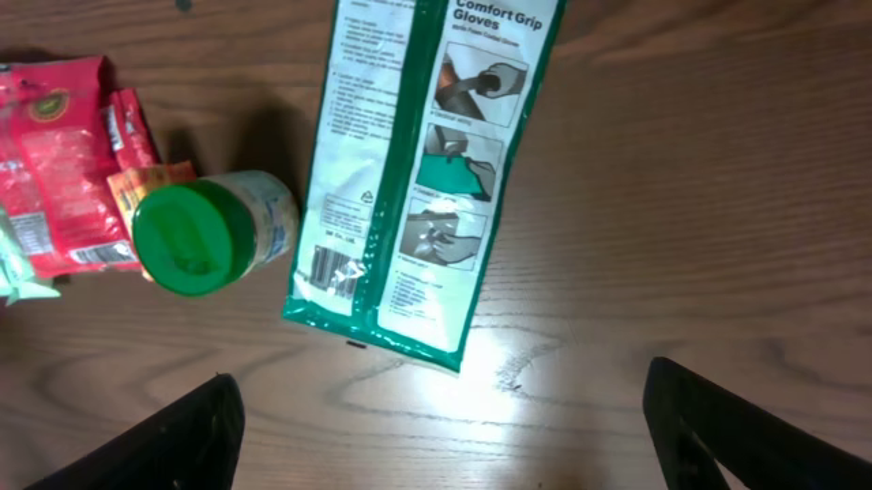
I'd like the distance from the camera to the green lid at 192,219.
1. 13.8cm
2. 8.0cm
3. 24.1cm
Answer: 3. 24.1cm
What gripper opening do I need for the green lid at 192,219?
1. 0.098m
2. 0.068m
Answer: 2. 0.068m
